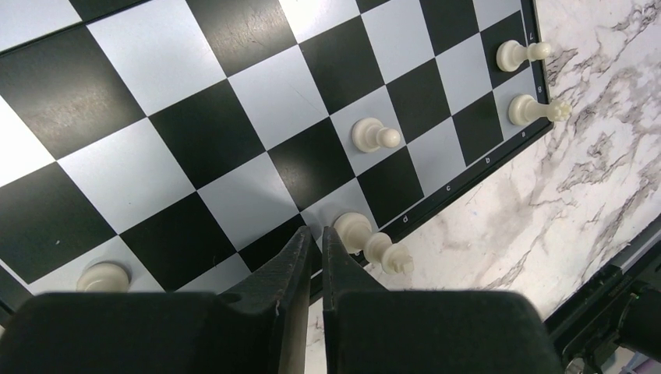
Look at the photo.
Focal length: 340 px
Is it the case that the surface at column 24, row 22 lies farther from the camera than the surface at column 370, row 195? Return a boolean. false
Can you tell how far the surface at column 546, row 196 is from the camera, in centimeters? about 26 cm
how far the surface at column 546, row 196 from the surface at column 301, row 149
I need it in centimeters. about 21 cm
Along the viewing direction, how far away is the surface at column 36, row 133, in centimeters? about 11 cm
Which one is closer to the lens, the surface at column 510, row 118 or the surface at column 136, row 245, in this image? the surface at column 136, row 245
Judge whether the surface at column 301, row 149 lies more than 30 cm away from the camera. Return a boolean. false
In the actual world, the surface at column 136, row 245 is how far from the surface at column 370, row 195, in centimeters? about 10 cm
